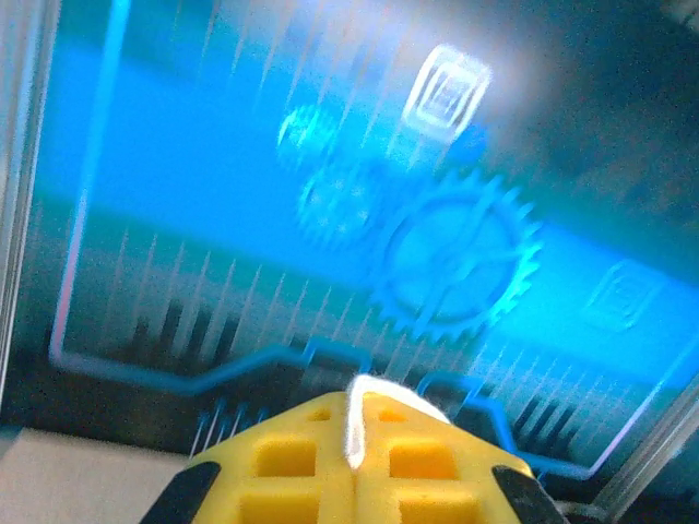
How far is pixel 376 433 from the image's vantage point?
72mm

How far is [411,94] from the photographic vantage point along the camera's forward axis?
0.561 m

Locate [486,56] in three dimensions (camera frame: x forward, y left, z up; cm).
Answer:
(55.3, -18.0, 26.9)

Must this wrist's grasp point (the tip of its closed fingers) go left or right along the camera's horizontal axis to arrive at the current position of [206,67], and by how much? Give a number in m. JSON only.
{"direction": "left", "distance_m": 0.175}

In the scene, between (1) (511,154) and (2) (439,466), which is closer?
(2) (439,466)

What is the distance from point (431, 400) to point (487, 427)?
0.143 meters

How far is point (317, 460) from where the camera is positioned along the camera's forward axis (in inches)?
2.83

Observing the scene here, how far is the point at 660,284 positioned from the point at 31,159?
98.2 centimetres

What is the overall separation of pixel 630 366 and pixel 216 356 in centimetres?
76.2

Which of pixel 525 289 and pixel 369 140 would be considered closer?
pixel 369 140

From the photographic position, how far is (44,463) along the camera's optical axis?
63.6 centimetres

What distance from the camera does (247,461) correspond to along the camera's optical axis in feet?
0.212

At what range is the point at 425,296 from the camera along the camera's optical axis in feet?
2.257

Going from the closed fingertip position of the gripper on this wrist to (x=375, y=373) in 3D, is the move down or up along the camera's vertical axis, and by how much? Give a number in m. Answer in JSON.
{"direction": "down", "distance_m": 0.160}

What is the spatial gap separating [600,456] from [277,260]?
31.69 inches

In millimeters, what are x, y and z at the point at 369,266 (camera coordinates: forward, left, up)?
(654, -31, -8)

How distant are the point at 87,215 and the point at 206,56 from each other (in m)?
0.263

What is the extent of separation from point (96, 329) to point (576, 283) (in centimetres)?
76.9

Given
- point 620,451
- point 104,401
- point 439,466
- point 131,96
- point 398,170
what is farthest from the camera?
point 620,451

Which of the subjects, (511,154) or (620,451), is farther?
(620,451)

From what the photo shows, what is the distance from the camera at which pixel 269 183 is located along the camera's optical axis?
582mm

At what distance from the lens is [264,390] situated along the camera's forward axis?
2.341 ft

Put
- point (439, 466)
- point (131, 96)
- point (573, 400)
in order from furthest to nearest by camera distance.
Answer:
1. point (573, 400)
2. point (131, 96)
3. point (439, 466)

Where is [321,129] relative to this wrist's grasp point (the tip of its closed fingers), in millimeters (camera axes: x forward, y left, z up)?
(471, 38, 209)

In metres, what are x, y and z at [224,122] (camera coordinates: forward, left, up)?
(0.543, 0.160, 0.178)

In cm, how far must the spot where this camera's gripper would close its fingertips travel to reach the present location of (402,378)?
68.0

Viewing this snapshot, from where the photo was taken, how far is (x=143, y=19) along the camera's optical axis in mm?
485
